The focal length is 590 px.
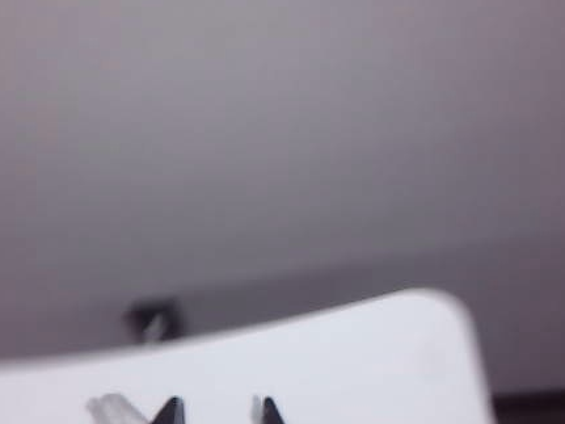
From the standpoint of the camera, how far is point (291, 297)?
107.1cm

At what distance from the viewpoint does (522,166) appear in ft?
2.817

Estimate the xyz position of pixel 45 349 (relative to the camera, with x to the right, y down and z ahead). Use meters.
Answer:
(-0.470, 0.272, 1.201)

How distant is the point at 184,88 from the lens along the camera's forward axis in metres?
0.819

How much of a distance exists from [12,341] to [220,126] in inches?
26.46

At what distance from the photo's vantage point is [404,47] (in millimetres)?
759

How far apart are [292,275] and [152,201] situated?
27.1 centimetres

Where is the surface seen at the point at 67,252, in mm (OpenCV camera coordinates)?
(-371, 70, 1034)

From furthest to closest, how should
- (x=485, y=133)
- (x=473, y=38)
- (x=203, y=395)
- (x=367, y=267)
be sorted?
(x=367, y=267) > (x=485, y=133) > (x=473, y=38) > (x=203, y=395)

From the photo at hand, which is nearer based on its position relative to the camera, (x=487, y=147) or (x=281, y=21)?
(x=281, y=21)

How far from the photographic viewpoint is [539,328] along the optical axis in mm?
1078

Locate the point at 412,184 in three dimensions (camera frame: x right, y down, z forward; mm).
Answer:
(195, -41, 895)

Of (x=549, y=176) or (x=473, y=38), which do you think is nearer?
(x=473, y=38)

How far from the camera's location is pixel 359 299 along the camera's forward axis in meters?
1.063

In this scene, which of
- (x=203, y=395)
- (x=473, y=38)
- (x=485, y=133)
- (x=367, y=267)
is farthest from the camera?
(x=367, y=267)

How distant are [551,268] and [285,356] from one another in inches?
23.38

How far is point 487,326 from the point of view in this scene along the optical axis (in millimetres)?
1083

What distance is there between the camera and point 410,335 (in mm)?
555

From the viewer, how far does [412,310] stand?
22.67 inches

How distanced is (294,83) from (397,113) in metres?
0.150

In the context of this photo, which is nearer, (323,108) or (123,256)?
(323,108)

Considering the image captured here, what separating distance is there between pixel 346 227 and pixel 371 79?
0.869ft

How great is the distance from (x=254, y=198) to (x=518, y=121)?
39.8 cm
